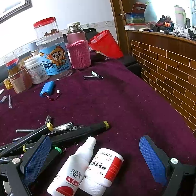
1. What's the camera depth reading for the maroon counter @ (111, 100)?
Around 24.3 cm.
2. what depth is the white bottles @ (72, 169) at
Around 11.0 cm.
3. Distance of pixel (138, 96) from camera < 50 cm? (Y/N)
Y.
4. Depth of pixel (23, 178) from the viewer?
Around 5.0 cm.
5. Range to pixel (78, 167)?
Around 11.3 cm.
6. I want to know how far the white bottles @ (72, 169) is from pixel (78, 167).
Around 0.7 cm.
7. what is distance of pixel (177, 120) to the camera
Around 16.1 cm.
